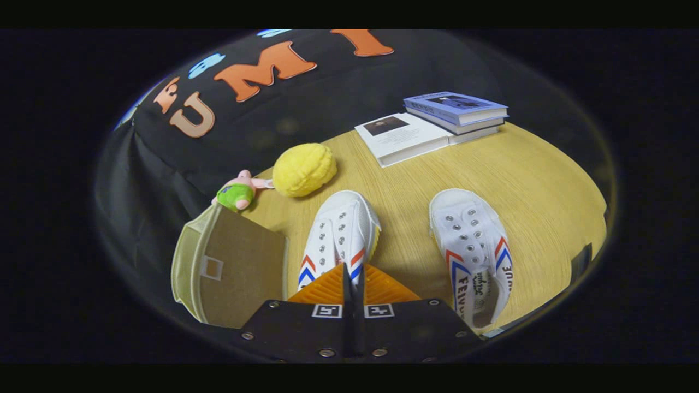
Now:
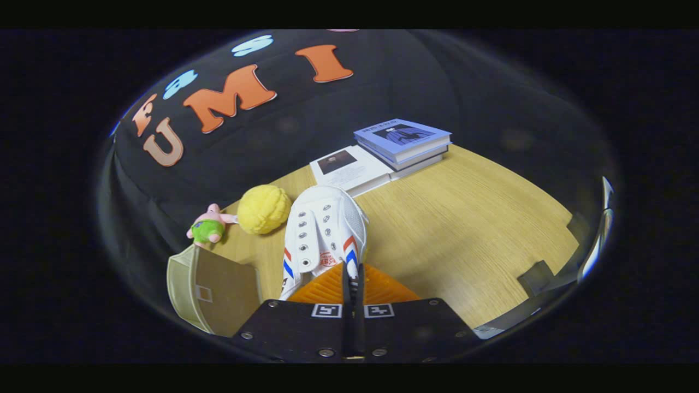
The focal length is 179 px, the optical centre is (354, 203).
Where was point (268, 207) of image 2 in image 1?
[311, 163]
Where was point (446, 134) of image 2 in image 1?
[503, 107]
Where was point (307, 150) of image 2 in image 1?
[352, 115]
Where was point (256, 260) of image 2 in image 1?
[288, 227]
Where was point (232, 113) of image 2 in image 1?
[270, 82]
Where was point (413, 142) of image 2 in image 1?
[472, 108]
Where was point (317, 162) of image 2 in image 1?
[363, 126]
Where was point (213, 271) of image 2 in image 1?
[233, 237]
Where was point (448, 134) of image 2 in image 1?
[504, 107]
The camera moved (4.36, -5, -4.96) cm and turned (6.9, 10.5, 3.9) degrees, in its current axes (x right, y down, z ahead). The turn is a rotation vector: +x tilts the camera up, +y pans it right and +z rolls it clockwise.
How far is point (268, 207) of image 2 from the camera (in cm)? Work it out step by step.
In image 1: (311, 163)
Lens distortion: too large to triangulate
Depth by eye ≈ 37.7 cm
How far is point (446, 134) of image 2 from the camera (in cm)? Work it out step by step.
In image 1: (503, 107)
Lens distortion: too large to triangulate
Depth by eye ≈ 37.7 cm
